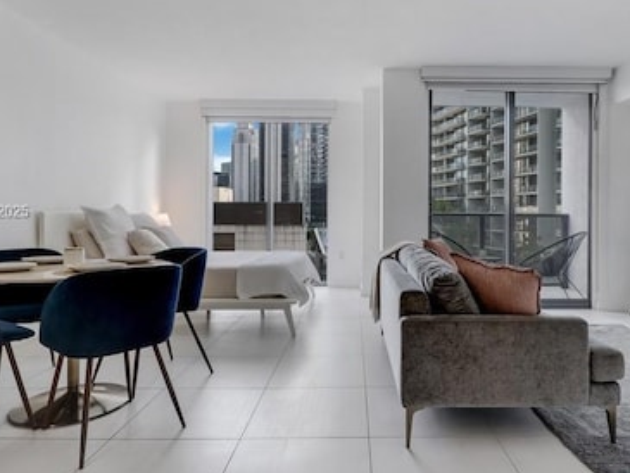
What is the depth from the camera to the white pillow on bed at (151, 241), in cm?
413.7
